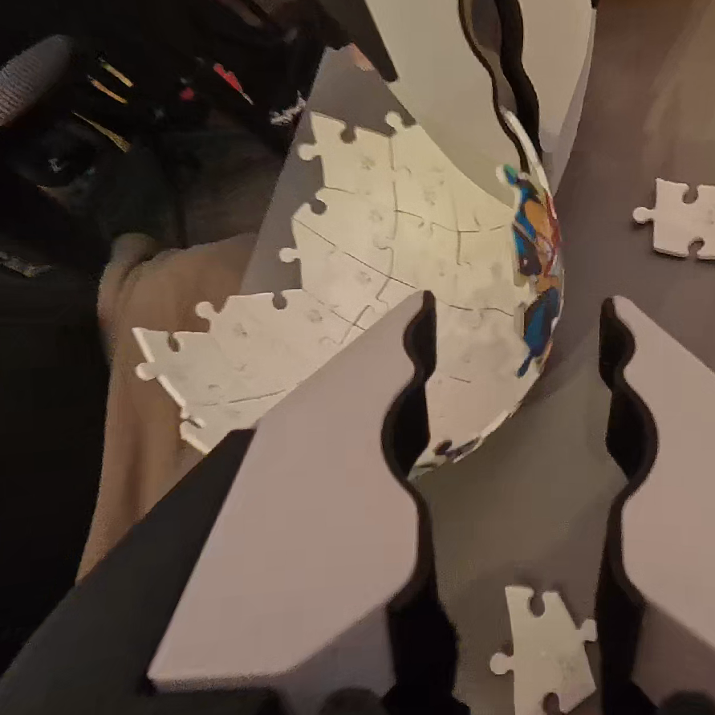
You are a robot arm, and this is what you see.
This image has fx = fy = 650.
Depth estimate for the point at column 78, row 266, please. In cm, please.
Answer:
60.7
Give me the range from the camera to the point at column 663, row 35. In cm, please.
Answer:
23.1
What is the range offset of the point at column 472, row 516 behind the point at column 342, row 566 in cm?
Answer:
13.1
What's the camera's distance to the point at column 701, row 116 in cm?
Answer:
20.5
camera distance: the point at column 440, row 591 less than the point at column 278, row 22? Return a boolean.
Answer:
True
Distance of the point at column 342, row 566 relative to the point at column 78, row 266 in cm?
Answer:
58.1
